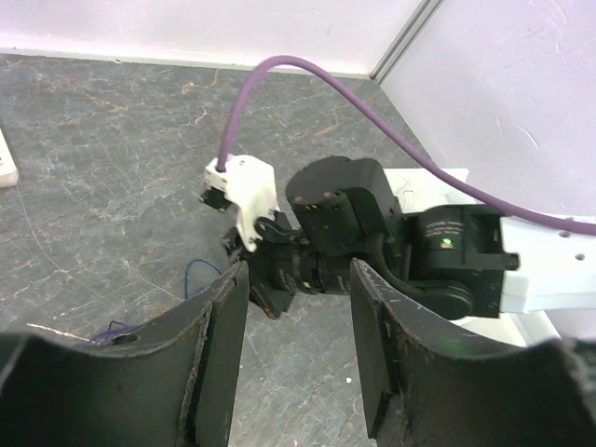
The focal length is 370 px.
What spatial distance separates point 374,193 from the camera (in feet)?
0.788

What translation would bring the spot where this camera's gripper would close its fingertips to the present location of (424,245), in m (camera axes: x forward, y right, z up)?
(0.118, 0.090, 0.004)

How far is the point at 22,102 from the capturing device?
1.461ft

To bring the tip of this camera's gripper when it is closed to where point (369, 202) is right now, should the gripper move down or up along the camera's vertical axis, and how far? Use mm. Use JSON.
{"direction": "up", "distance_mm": 34}

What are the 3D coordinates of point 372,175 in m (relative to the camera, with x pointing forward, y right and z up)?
(0.244, 0.045, 0.033)

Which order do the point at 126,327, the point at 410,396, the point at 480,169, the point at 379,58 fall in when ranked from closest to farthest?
the point at 410,396 < the point at 126,327 < the point at 480,169 < the point at 379,58

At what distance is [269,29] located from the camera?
667 mm

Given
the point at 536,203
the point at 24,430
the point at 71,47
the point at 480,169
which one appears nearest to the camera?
the point at 24,430

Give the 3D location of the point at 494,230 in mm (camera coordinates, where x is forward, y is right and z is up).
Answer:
(257, 135, -4)

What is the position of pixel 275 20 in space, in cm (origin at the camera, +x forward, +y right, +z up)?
(65.7, -5.2, 37.0)

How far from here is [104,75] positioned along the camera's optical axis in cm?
52.4

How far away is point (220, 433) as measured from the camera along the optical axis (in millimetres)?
98

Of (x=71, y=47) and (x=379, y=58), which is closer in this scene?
(x=71, y=47)

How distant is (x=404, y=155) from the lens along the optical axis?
0.770 meters

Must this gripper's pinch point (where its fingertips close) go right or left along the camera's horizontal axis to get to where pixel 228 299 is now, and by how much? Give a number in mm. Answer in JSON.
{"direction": "left", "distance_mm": 20}

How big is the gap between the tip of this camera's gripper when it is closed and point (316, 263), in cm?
15.9

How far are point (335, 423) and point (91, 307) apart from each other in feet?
0.950

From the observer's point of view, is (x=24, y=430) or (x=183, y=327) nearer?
(x=24, y=430)

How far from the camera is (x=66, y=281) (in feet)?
1.195

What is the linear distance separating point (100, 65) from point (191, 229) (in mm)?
297

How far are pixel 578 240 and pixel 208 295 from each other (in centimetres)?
24.4

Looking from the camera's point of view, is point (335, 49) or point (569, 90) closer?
point (569, 90)

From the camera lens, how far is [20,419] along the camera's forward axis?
3.4cm

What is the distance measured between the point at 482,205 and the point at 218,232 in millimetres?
316

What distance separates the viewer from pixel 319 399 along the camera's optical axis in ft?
1.363

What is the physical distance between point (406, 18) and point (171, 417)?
0.928 m

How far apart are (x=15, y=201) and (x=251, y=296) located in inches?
10.72
